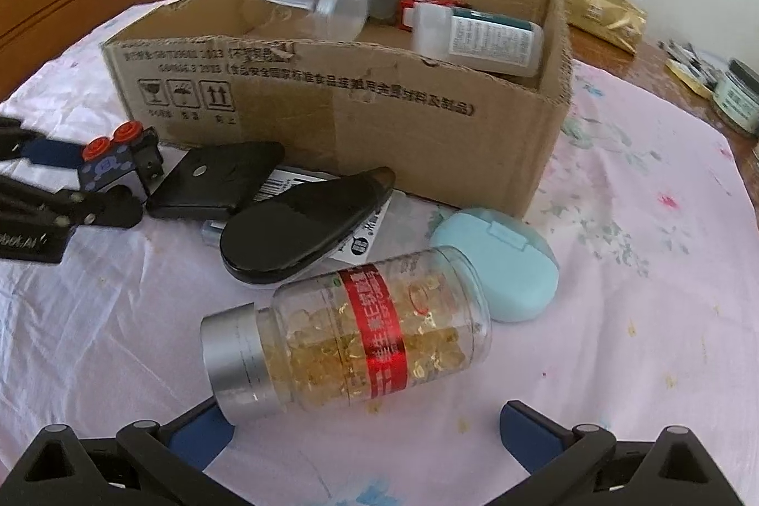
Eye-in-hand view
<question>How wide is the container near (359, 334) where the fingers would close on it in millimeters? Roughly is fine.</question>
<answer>42</answer>
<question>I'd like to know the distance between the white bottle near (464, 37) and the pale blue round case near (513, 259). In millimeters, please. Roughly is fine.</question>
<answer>158</answer>
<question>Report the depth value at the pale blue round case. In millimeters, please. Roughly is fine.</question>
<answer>163</answer>
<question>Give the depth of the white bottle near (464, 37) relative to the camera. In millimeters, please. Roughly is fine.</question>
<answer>213</answer>
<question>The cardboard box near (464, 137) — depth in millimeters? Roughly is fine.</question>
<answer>159</answer>
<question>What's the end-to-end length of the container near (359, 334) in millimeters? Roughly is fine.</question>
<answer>89</answer>
